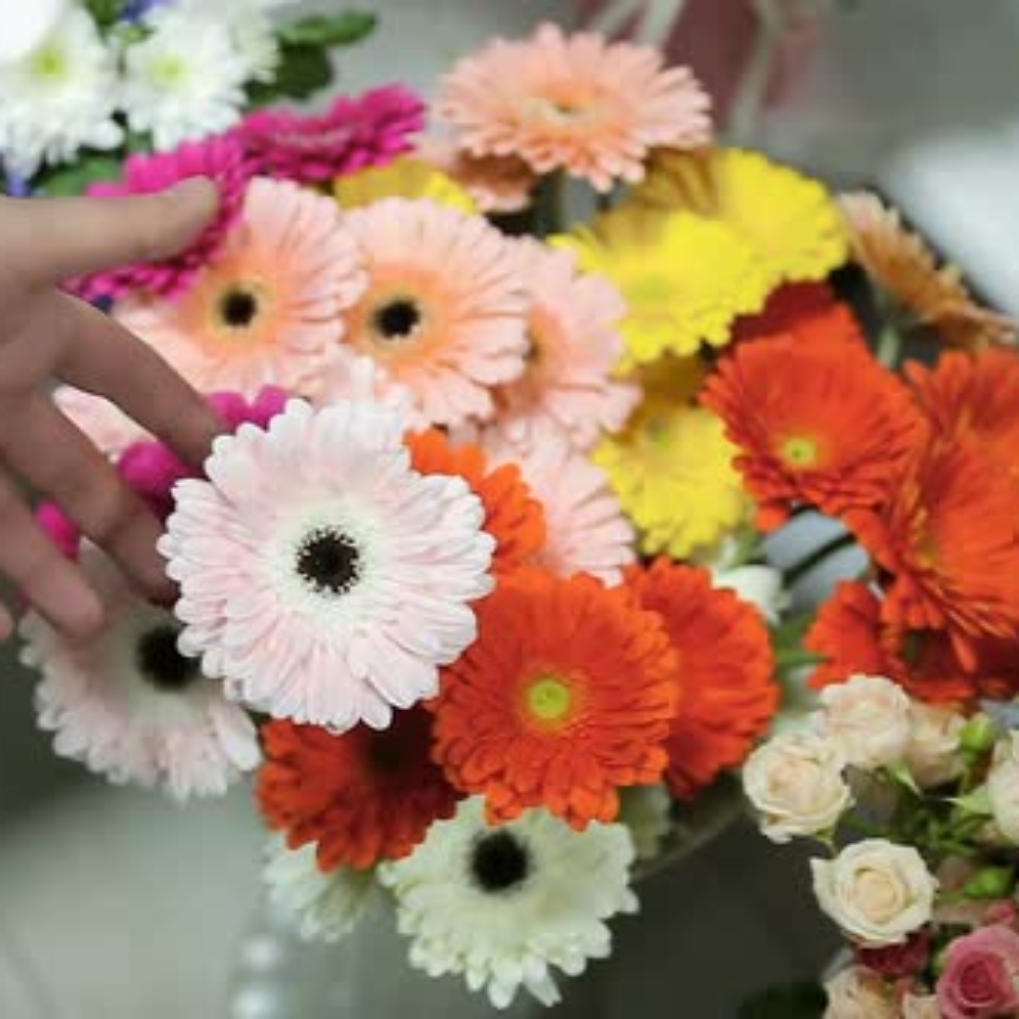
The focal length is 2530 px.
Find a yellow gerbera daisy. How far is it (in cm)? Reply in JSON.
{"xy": [753, 207], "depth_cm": 98.7}
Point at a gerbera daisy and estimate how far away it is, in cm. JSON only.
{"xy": [326, 566], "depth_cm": 73.9}
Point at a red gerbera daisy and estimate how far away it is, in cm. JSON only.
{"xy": [557, 701], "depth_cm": 77.4}
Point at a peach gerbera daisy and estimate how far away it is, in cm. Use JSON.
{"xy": [572, 105], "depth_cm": 95.3}
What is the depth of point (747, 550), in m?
0.933
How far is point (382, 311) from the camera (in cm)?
90.6
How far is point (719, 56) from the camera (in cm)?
111.5
